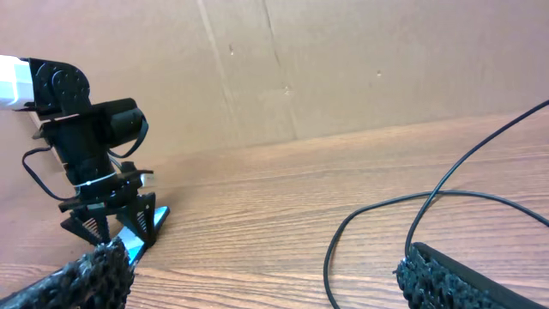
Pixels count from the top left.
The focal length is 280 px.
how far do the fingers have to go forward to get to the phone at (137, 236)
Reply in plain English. The approach-axis offset between the TCP and the phone at (137, 236) is 25.4 centimetres.
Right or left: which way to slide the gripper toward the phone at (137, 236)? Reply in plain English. Horizontally, the phone at (137, 236) is offset from the gripper to the left.
